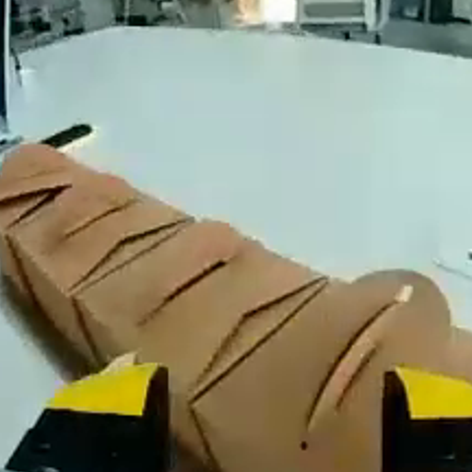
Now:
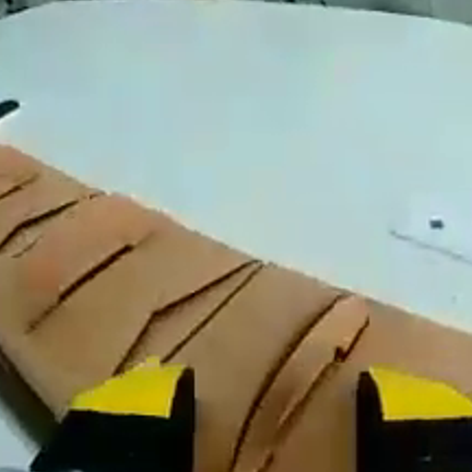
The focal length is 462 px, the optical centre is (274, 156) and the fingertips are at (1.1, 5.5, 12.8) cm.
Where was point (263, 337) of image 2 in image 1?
[330, 335]
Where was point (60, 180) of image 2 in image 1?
[152, 203]
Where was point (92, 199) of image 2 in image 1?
[185, 223]
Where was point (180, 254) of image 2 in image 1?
[263, 270]
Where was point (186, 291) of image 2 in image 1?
[268, 299]
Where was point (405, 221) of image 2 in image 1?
[445, 252]
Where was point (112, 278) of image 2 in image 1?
[208, 287]
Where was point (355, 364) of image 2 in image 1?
[382, 363]
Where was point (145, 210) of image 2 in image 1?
[232, 233]
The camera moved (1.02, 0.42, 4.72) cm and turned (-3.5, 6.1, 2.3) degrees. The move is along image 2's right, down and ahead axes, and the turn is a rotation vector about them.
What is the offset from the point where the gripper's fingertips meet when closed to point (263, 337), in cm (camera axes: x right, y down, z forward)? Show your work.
Same point in image 1: (330, 335)
Lens distortion: large, but it has little effect on this depth
Corrected for the turn = (330, 335) rotated by (3.5, -6.1, -2.3) degrees = (286, 301)
Parallax in y = 301 - 337 = -36 px
Pixels from centre = 301 - 156 = 145 px
Depth = (focal length × move down - pixels from centre × move ahead) / parallax = (462 × 0.42 - 145 × 4.72) / (-36) = (194.04 - 684.4) / (-36) = -490.36 / (-36) = 13.6 cm
Right of the camera ≈ -0.3 cm
Down from the camera ≈ 5.6 cm
From the fingertips = (right, down, depth) - fingertips = (-0.3, 5.6, 13.6) - (1.1, 5.5, 12.8) = (-1.4, 0.1, 0.8) cm
Is that point where the fingertips would close? maybe
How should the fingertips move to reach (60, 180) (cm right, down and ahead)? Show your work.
Same point in image 1: (152, 203)
Lens distortion: too large to triangulate
Depth ≈ 23.4 cm
Right of the camera ≈ -11.8 cm
Down from the camera ≈ 1.3 cm
From the fingertips = (right, down, depth) - fingertips = (-11.8, 1.3, 23.4) - (1.1, 5.5, 12.8) = (-12.9, -4.2, 10.6) cm
Is that point where the fingertips would close? no
